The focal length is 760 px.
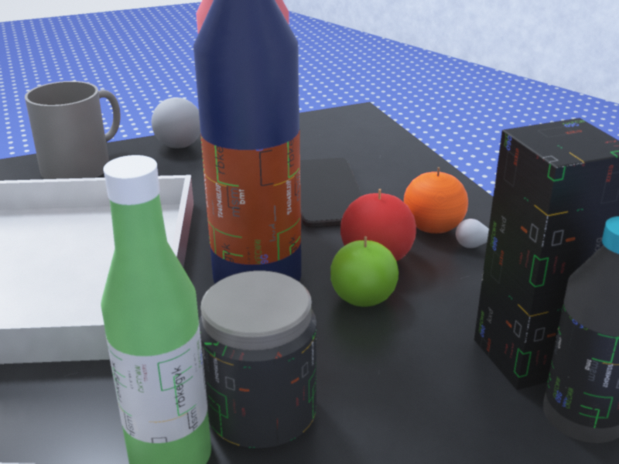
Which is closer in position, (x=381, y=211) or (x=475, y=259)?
(x=381, y=211)

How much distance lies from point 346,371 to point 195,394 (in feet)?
0.534

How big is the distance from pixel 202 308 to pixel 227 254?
6.86 inches

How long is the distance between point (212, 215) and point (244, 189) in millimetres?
52

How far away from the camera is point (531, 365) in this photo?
1.966ft

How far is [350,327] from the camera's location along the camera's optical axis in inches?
26.80

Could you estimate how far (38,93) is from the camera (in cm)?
93.4

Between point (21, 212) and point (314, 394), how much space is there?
466mm

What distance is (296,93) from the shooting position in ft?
2.122

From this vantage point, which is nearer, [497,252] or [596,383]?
[596,383]

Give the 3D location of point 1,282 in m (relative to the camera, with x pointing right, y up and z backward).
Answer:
(-0.300, -0.049, -0.740)

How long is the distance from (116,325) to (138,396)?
5.6 cm

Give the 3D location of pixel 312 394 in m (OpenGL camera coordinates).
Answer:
(0.002, -0.119, -0.559)

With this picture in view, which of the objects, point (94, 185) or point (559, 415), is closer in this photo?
point (559, 415)

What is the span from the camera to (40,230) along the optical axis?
0.825 m

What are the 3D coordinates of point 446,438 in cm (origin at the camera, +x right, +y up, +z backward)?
(10.2, -15.4, -56.6)

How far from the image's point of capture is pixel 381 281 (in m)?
0.677

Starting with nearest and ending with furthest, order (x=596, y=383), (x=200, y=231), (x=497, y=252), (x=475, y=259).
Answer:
(x=596, y=383) → (x=497, y=252) → (x=475, y=259) → (x=200, y=231)

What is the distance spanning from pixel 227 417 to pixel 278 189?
0.697 feet

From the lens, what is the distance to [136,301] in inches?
17.97

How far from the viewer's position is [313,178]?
91.9cm

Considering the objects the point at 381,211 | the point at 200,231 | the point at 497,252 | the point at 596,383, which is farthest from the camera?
the point at 200,231

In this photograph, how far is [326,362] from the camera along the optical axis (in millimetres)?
640
